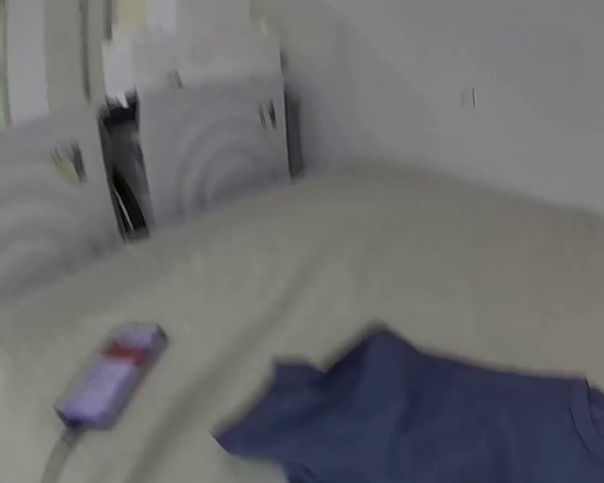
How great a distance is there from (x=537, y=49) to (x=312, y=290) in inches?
36.10

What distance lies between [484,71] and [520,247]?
649 mm

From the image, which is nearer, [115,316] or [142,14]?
[115,316]

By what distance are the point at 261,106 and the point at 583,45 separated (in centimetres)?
95.7

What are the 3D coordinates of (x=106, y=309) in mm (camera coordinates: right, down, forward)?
(-311, 90, 591)

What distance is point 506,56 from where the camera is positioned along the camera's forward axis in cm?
96.3

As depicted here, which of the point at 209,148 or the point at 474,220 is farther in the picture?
the point at 209,148

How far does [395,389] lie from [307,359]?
0.117 metres

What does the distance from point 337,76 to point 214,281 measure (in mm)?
977

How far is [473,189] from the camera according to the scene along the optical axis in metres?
1.012

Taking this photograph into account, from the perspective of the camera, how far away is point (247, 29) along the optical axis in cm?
122.7

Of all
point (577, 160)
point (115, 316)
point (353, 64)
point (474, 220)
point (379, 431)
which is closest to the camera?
point (379, 431)

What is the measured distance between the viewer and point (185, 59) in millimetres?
1063

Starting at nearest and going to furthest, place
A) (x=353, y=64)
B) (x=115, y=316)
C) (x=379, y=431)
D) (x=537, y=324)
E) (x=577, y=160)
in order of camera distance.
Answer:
(x=379, y=431) < (x=537, y=324) < (x=115, y=316) < (x=577, y=160) < (x=353, y=64)

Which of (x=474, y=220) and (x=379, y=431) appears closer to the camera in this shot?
(x=379, y=431)

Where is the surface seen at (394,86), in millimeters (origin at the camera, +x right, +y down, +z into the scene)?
(264, -502, 1215)

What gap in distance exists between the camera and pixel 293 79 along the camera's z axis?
1.454 m

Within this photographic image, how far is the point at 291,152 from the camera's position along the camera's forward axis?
1.565 meters

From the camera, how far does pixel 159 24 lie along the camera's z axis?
1.014 meters

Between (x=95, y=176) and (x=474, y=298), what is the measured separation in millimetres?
851

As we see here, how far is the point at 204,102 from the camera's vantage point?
3.586 feet

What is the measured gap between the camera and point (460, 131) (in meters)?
1.120

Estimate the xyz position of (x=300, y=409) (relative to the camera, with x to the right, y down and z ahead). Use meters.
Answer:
(-0.006, 0.149, 0.344)
